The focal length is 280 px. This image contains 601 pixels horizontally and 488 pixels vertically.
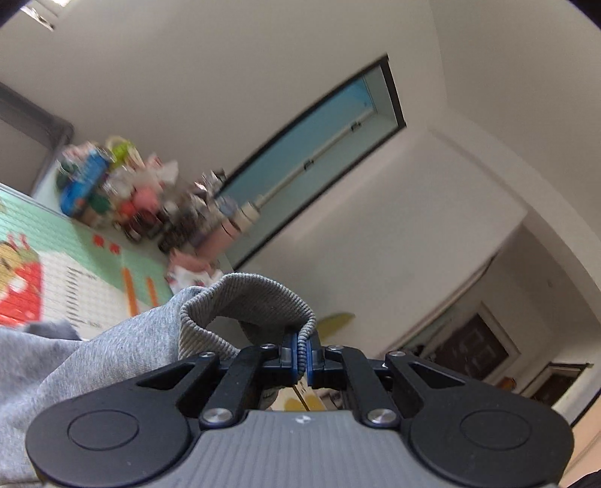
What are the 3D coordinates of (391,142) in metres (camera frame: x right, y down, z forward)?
(0.762, -1.036, 2.149)

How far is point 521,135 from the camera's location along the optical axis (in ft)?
4.855

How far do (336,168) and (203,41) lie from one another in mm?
1471

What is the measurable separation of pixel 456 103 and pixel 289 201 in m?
1.687

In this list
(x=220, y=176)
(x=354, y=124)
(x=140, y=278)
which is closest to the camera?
(x=140, y=278)

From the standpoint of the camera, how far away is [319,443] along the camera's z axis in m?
0.050

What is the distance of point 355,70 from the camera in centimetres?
137.1

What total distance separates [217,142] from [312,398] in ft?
4.306

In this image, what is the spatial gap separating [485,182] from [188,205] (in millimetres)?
2135

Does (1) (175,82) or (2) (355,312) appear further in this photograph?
(2) (355,312)

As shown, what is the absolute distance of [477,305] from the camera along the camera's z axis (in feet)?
10.402

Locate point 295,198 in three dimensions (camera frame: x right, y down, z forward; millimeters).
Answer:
(-58, -525, 2209)

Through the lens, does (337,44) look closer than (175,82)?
No

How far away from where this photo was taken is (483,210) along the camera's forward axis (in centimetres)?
180.0

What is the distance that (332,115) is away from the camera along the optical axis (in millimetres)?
1876

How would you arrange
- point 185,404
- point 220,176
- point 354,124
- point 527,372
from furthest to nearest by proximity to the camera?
point 527,372 > point 354,124 > point 220,176 > point 185,404

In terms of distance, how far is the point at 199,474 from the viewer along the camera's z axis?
3.9cm

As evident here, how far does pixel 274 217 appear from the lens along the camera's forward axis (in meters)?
2.234

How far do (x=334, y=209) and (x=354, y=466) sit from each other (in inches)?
88.64

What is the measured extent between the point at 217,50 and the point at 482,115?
199.3 centimetres

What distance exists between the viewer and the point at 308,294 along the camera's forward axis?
210.7 cm

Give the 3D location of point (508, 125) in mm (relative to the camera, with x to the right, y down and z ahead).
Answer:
(1590, -1067, 1526)

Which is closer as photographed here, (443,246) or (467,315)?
(443,246)
